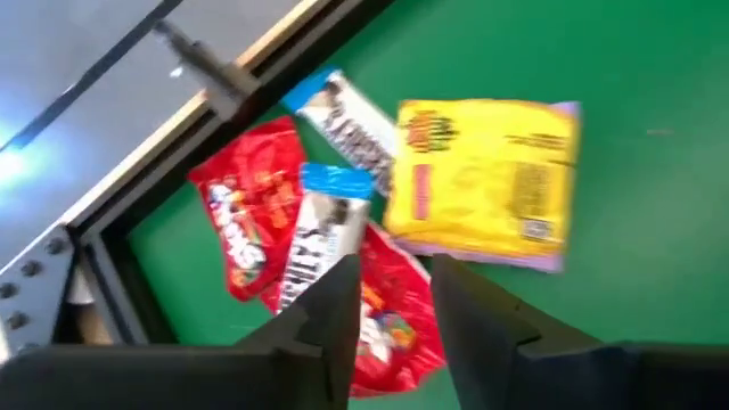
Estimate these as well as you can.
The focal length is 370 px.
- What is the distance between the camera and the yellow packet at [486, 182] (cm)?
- 16.7 cm
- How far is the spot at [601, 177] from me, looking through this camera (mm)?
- 164 mm
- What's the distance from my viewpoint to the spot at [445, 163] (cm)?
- 17.2 cm
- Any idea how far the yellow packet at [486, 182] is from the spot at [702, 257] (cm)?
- 9.0 cm
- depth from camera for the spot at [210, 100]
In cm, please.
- 19.2 cm
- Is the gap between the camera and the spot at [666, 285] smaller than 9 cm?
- no
